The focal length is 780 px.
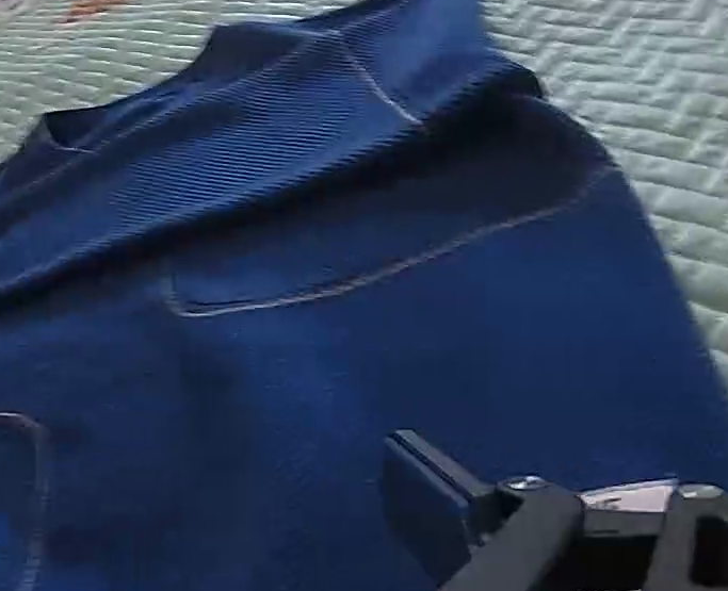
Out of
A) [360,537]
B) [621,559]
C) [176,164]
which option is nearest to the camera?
[621,559]

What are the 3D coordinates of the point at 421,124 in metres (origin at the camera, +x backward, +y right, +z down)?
(-0.337, 0.026, -0.072)

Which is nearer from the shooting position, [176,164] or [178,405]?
[178,405]

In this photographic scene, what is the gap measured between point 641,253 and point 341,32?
0.870ft

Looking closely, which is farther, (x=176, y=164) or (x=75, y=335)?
(x=176, y=164)

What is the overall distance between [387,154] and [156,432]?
0.495ft

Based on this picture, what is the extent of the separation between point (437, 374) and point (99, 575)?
4.98 inches

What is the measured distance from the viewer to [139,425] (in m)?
0.282

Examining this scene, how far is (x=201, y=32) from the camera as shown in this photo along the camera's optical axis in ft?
1.917

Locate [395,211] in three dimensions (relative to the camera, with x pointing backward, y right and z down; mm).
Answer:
(-318, 13, -33)

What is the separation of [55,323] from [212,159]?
0.400 feet

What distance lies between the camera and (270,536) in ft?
0.745

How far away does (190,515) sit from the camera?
0.245m

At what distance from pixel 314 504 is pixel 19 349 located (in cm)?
18.5

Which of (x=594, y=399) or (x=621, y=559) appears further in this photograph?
(x=594, y=399)

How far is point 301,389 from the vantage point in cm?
26.6

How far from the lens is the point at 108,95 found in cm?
56.7

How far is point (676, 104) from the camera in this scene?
0.316 m

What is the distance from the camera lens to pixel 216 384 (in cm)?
28.1

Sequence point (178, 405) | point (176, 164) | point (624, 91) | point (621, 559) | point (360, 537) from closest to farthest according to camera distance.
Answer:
point (621, 559) < point (360, 537) < point (178, 405) < point (624, 91) < point (176, 164)

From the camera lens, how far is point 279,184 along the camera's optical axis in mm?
347

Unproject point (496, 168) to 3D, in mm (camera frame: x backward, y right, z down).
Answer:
(-312, 53, -49)

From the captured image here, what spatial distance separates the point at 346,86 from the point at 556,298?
207 millimetres
